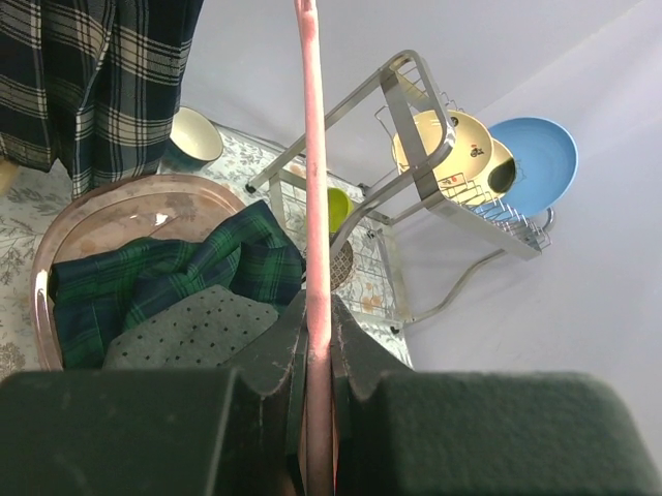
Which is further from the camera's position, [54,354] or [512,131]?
[512,131]

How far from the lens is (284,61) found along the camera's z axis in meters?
0.79

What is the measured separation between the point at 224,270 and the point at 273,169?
327mm

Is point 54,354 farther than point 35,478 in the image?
Yes

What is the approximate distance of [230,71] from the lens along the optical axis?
2.570ft

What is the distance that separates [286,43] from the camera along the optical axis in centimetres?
75.4

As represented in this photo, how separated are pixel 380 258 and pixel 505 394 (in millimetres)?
1044

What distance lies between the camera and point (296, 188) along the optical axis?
892mm

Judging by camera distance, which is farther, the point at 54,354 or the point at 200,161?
the point at 200,161

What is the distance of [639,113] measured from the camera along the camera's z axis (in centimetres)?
75.3

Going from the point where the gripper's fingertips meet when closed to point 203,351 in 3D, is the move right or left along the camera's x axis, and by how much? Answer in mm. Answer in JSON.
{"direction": "left", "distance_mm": 124}

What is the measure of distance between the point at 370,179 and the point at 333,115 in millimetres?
516

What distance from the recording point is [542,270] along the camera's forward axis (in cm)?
82.6

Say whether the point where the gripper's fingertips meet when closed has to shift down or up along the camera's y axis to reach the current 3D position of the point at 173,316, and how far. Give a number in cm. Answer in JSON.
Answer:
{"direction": "down", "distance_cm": 5.1}

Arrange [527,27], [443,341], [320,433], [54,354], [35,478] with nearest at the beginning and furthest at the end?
[35,478] → [320,433] → [54,354] → [527,27] → [443,341]

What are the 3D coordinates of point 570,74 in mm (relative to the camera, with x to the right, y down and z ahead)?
(532, -380, 860)

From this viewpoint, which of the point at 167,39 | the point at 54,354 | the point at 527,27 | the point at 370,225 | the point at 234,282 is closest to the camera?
the point at 167,39

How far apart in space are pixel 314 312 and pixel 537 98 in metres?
1.00

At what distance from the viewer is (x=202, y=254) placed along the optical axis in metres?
0.51

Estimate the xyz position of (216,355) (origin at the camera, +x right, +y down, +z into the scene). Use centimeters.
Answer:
(-11.1, 10.9, 42.5)

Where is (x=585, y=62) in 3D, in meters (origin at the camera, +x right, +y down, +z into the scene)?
(0.553, -0.398, 0.842)

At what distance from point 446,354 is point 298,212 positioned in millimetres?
481

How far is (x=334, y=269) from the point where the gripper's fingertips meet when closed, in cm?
56.3

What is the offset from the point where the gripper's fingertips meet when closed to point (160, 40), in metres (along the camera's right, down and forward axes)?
(-0.143, -0.206, 0.209)

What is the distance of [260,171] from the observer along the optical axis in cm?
88.4

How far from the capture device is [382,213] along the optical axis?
1.13m

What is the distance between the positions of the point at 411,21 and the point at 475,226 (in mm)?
434
